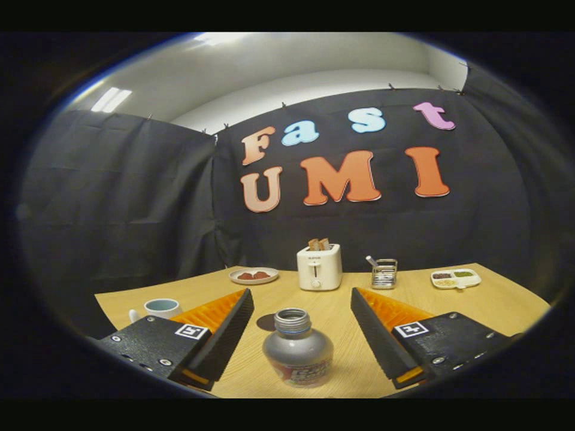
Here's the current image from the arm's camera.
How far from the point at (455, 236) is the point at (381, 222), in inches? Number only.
14.5
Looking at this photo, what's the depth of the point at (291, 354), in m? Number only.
0.137
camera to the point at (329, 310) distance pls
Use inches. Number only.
16.9
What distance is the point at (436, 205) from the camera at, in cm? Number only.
66.4
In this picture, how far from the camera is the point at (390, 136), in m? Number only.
0.758
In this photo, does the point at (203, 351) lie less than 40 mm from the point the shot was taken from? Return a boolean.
false
